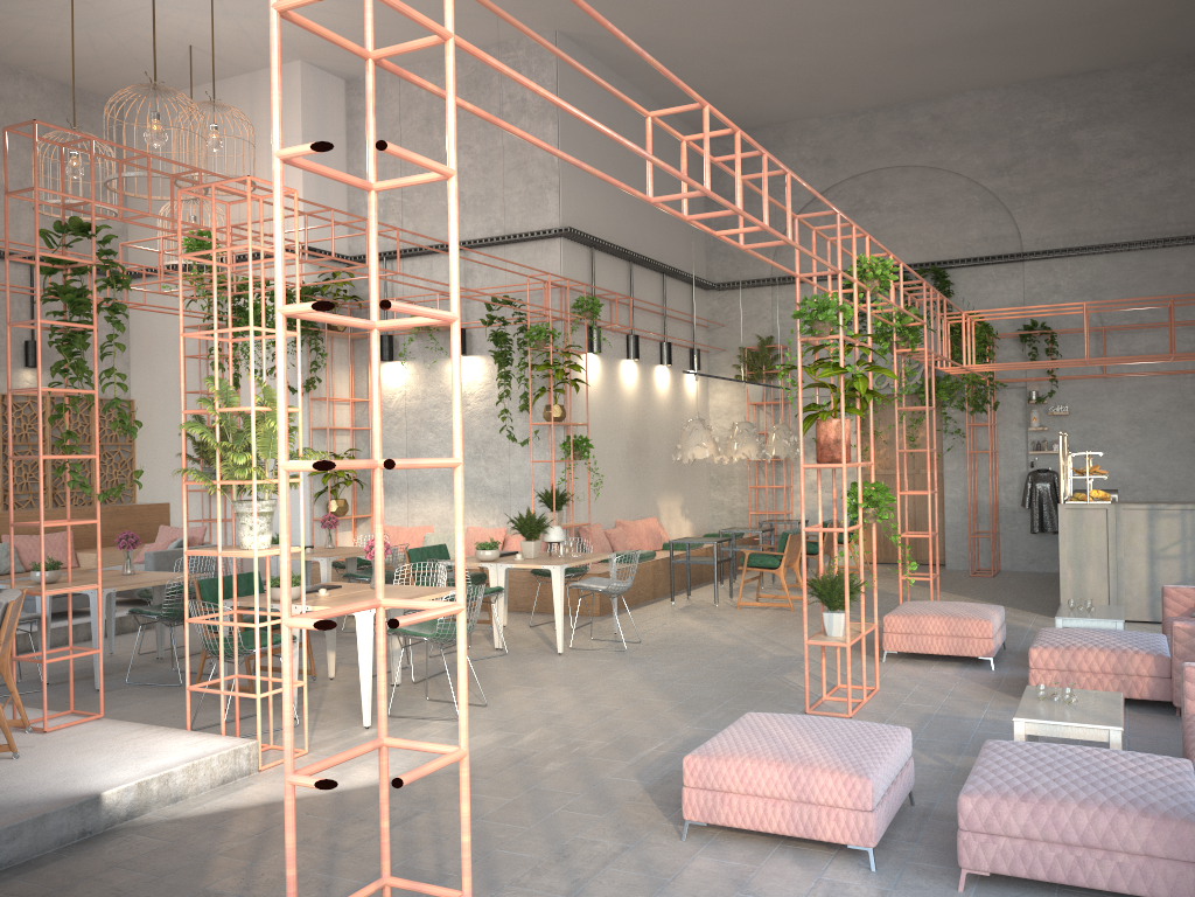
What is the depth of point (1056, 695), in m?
5.651
